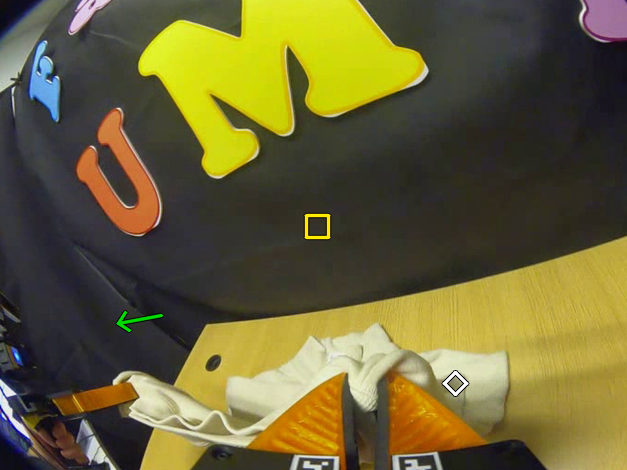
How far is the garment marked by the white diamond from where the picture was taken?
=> 29.5 cm
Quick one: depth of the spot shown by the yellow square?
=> 46.9 cm
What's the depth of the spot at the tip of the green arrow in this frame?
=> 84.4 cm
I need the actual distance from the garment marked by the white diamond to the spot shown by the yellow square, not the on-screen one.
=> 32.7 cm
